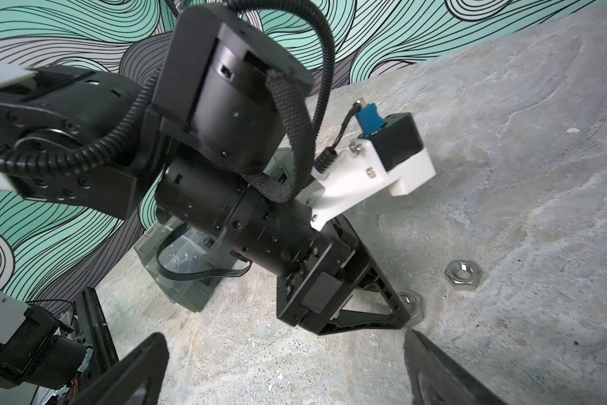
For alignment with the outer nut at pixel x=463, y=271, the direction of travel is right.
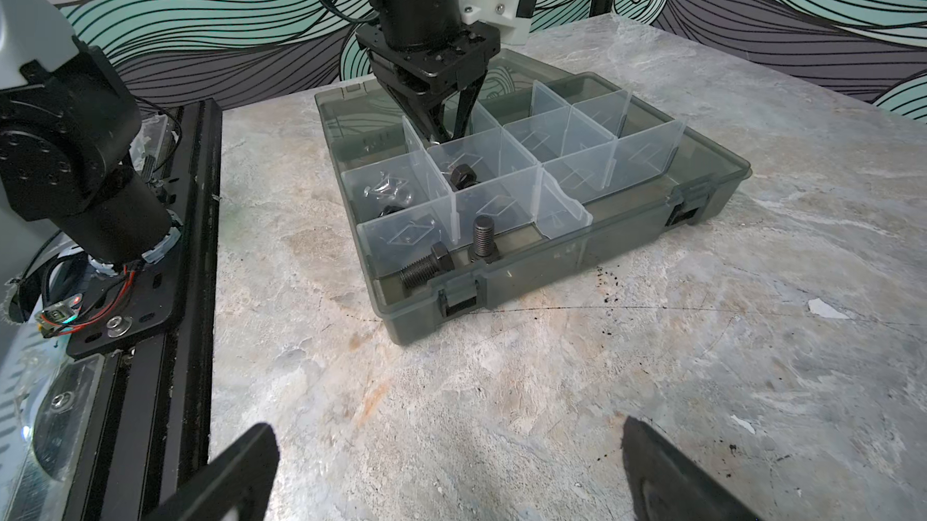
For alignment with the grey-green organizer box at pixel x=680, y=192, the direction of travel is right.
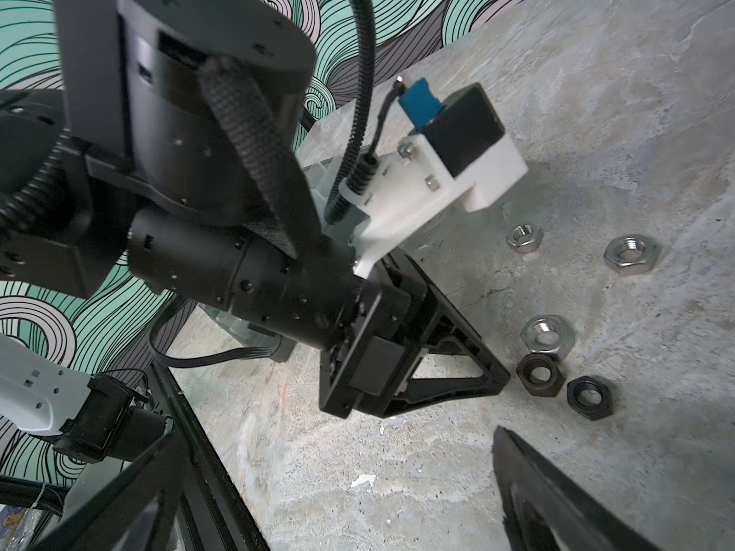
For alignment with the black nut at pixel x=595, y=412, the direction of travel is right.
